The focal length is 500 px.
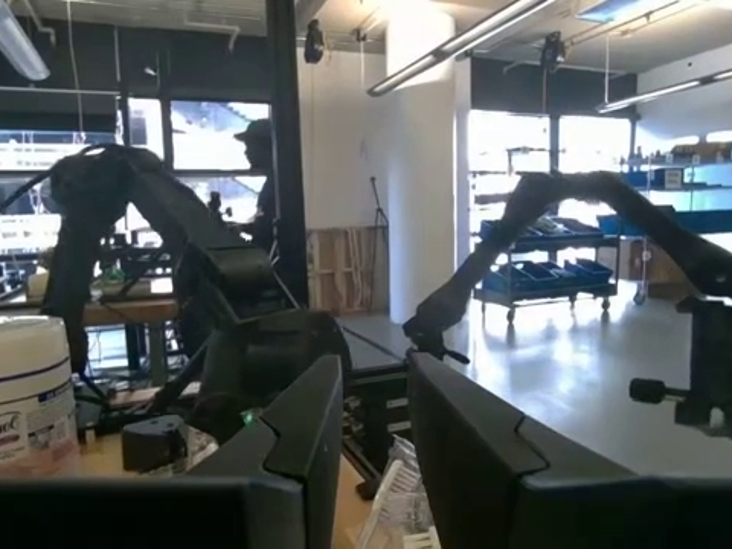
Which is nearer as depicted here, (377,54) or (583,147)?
(377,54)

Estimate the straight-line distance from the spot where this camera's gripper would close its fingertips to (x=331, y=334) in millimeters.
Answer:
290

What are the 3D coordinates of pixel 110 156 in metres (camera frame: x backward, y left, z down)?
(-0.488, 0.262, -0.121)

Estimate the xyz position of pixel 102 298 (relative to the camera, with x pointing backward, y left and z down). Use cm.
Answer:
(-194.6, 107.7, 9.7)

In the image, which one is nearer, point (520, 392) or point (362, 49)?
point (520, 392)

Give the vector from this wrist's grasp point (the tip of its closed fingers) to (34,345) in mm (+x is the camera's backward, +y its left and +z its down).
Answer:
(-265, 268, 36)

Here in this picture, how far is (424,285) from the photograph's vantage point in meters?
4.707

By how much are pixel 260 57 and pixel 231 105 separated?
56.9 cm

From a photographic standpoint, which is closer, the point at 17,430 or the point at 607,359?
the point at 17,430

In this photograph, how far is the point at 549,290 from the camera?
507.1 centimetres

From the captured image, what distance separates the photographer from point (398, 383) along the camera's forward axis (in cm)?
84.9

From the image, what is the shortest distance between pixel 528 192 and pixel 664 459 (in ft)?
7.131

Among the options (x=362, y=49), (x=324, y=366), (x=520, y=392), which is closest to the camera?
(x=324, y=366)

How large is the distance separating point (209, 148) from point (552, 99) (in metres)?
3.654

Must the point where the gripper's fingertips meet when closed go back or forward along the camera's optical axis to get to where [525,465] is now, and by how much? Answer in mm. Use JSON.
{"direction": "back", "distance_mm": 48}

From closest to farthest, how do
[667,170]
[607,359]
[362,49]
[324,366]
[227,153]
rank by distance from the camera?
[324,366] → [607,359] → [227,153] → [362,49] → [667,170]

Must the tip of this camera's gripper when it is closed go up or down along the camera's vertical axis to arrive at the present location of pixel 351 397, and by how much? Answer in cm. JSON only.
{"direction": "down", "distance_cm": 18.5}

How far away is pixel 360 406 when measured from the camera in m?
0.827

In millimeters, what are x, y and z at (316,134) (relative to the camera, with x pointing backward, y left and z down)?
(-4843, 494, -1370)

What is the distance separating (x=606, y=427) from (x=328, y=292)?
10.250 feet

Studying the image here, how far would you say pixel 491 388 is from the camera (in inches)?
130.38

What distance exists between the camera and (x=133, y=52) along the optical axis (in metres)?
4.203

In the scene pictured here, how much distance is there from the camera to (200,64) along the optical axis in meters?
4.440

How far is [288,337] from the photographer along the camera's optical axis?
38.0 cm

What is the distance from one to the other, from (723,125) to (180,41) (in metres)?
5.338

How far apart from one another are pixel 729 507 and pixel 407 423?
84.5 centimetres

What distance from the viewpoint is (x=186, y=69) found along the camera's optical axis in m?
4.394
